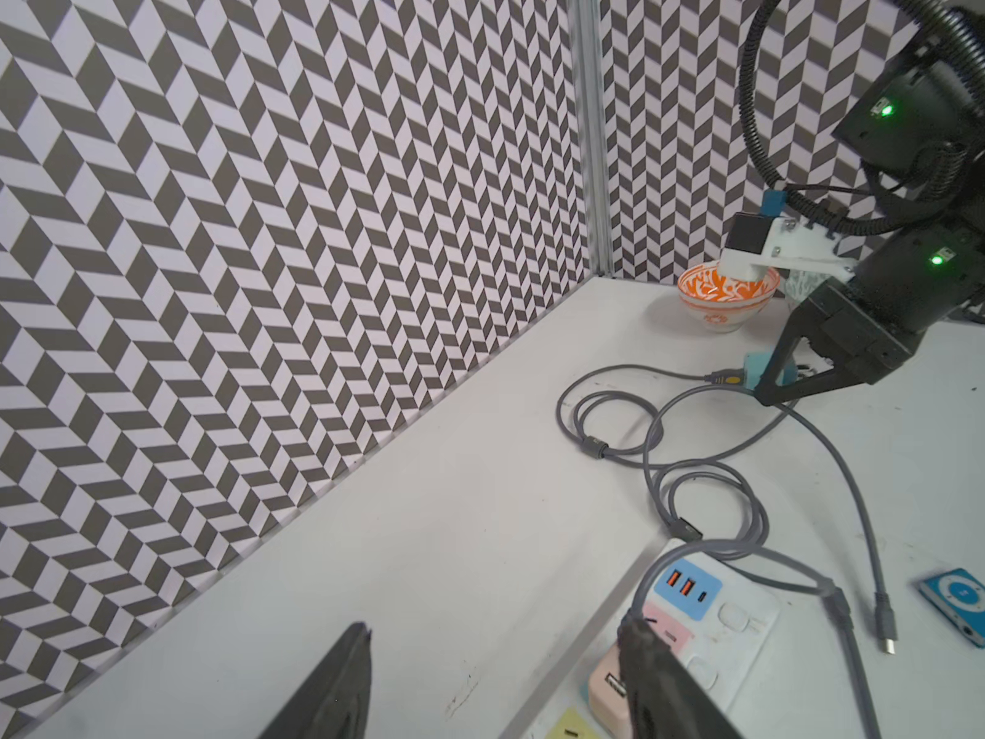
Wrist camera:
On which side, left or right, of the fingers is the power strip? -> right
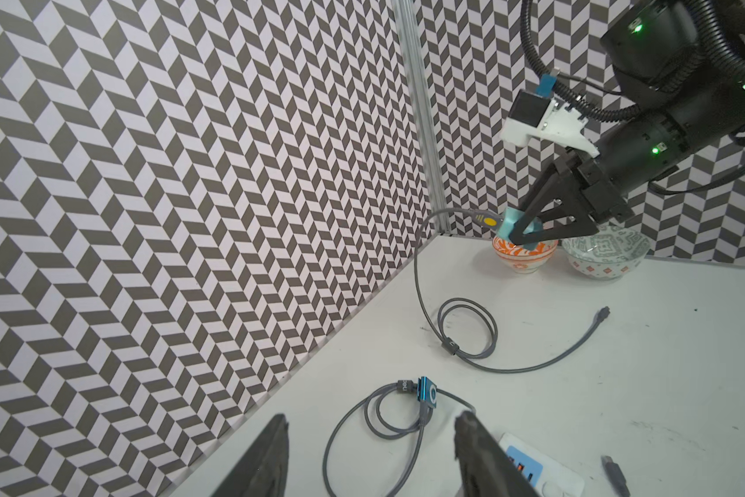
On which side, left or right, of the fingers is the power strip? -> right
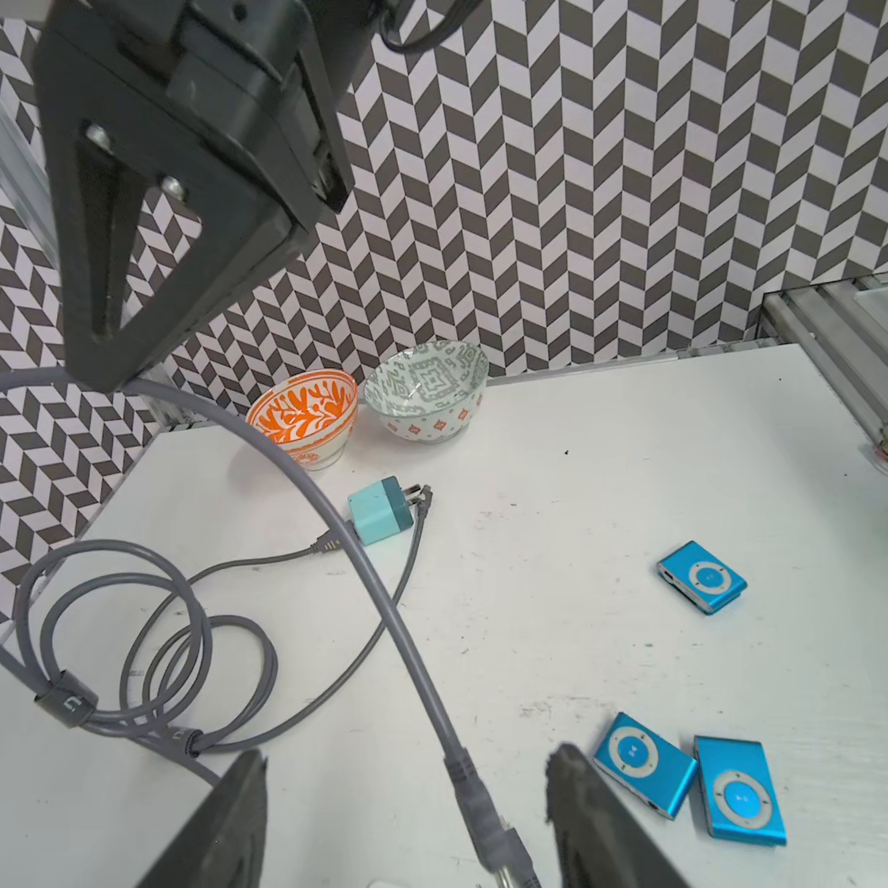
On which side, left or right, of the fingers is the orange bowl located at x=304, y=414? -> left
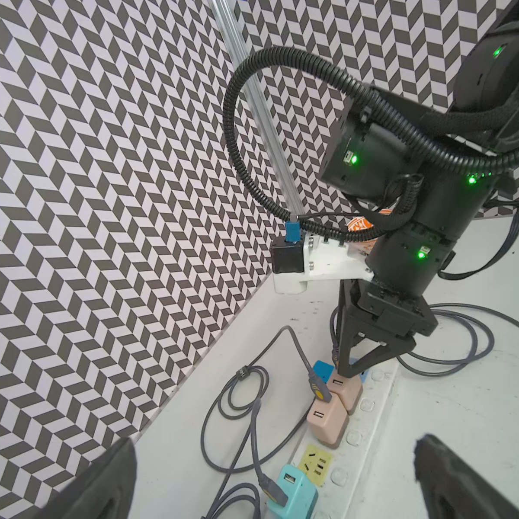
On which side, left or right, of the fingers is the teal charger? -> right
